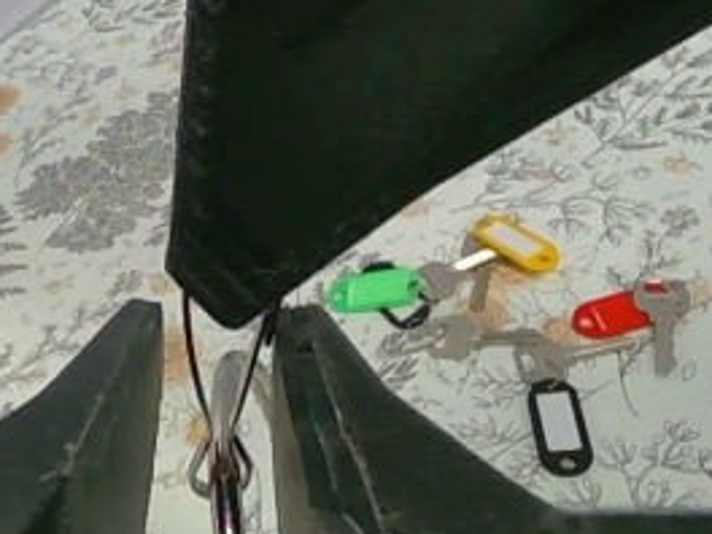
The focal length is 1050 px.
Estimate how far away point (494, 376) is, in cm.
48.3
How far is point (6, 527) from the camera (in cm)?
7.1
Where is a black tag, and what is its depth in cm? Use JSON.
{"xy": [559, 422], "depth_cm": 45.3}
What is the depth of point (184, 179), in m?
0.121
